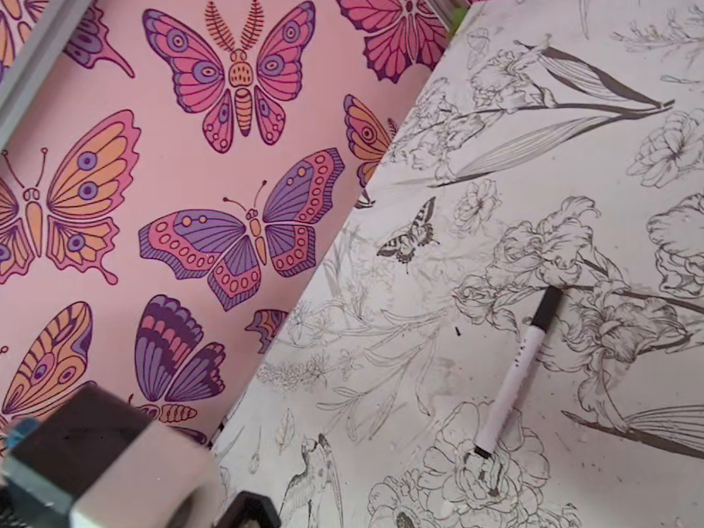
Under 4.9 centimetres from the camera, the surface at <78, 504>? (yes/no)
No.
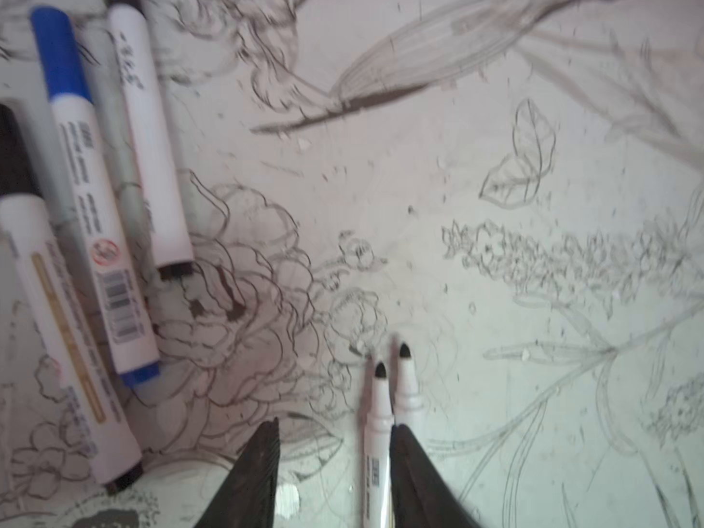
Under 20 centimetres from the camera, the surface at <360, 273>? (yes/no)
Yes.
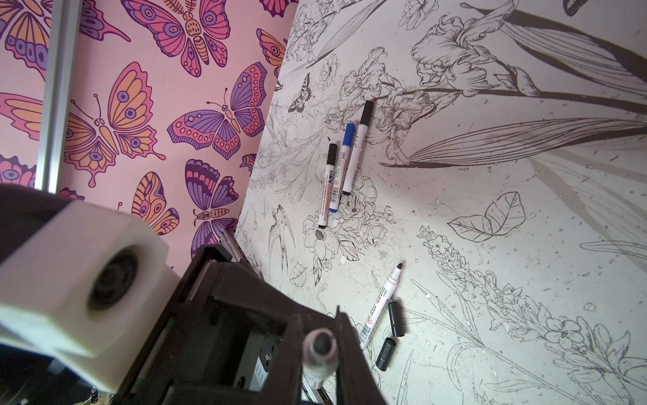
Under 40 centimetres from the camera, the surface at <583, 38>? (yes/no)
Yes.
